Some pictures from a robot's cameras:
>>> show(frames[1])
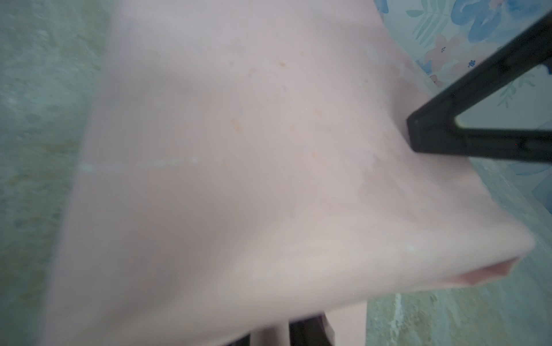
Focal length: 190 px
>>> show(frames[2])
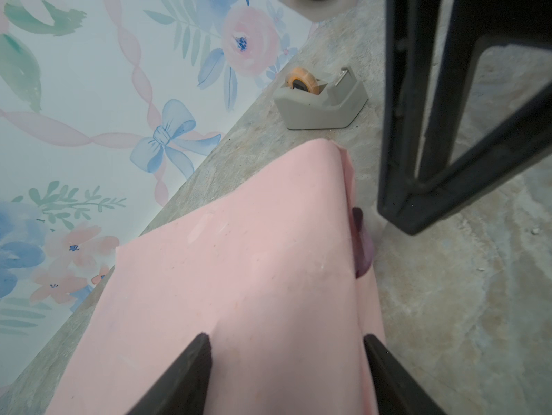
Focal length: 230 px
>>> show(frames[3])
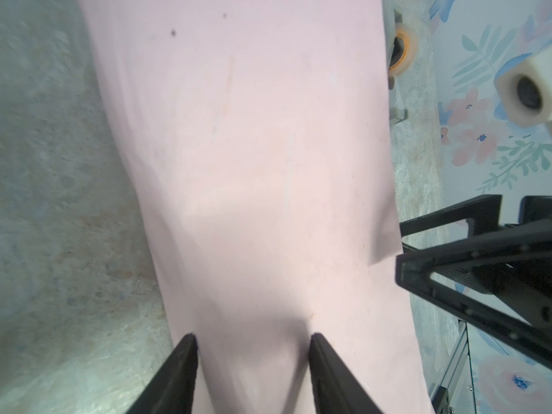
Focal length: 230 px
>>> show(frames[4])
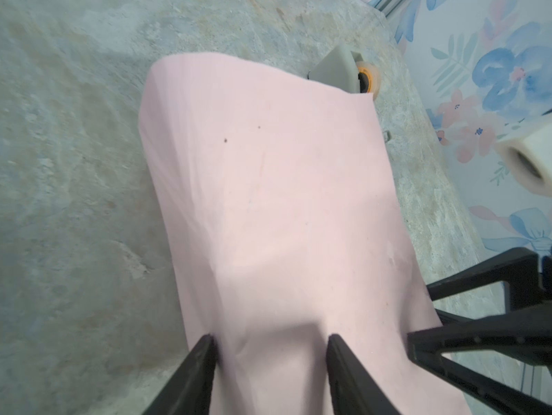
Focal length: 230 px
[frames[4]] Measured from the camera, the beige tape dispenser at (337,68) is 0.259 m away.
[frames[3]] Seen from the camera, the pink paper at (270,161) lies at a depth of 0.071 m.
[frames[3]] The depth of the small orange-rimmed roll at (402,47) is 0.252 m.
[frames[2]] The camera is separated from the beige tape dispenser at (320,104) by 0.273 m.
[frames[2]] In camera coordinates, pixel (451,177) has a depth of 0.060 m.
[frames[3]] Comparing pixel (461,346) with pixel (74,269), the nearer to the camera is pixel (74,269).
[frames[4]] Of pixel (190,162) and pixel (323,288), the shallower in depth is pixel (190,162).
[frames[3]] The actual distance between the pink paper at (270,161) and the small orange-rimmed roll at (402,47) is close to 0.262 m.
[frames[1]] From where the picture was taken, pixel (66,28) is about 0.129 m away.
